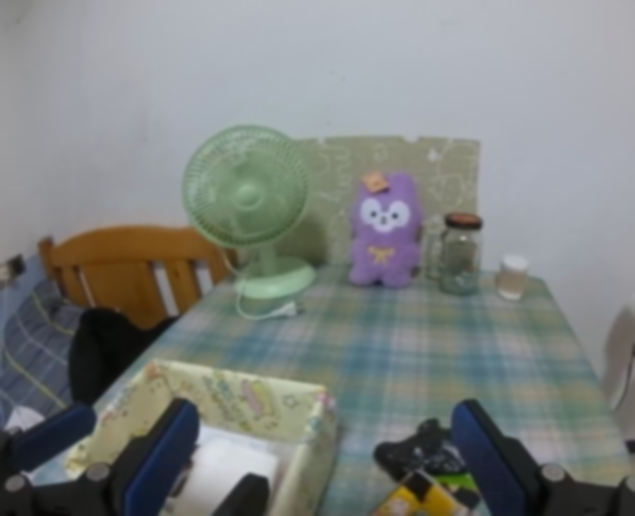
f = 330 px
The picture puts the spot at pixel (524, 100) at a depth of 507 millimetres.
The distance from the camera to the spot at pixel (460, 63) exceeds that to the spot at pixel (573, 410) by 238 millimetres.
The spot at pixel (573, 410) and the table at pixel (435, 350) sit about 216 millimetres from each other.
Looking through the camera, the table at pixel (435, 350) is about 432 millimetres away.
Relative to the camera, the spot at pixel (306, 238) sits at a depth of 750 millimetres.
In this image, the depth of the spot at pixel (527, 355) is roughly 393 millimetres.
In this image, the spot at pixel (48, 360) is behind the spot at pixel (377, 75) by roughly 152 millimetres.
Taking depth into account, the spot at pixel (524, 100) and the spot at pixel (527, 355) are 481 millimetres apart.
